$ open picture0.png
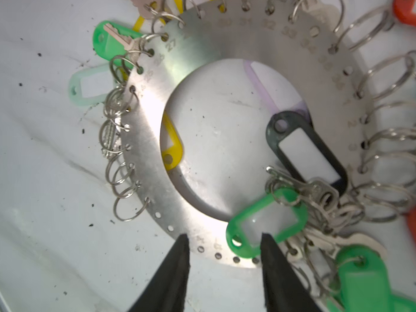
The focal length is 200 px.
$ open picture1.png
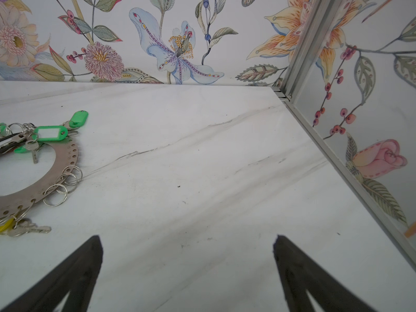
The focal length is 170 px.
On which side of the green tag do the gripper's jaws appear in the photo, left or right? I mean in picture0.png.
left
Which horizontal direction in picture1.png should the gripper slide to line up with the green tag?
left
